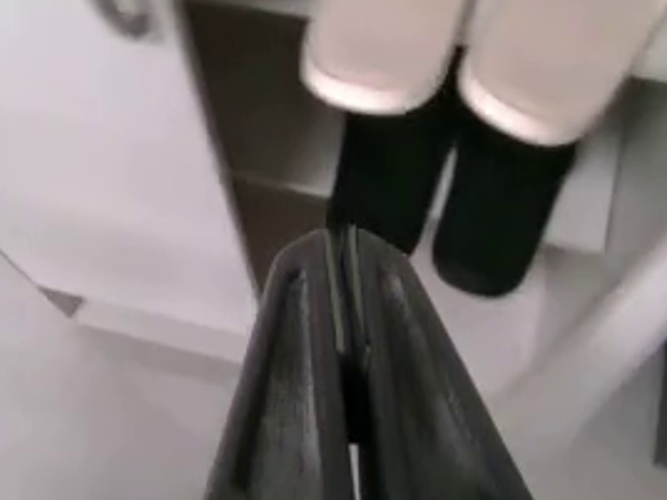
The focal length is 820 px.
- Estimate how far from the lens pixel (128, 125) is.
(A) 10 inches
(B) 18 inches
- (B) 18 inches
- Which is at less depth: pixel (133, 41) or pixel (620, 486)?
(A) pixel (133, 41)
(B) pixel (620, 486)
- (A) pixel (133, 41)
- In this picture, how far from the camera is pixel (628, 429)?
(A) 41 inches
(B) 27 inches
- (A) 41 inches
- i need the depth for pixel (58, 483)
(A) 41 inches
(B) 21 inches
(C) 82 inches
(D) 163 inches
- (A) 41 inches
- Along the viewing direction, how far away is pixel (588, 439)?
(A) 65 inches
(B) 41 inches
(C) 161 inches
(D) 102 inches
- (B) 41 inches
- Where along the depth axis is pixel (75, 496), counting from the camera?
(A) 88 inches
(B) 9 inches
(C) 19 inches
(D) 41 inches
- (D) 41 inches
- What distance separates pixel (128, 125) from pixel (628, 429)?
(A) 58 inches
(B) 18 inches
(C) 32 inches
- (C) 32 inches
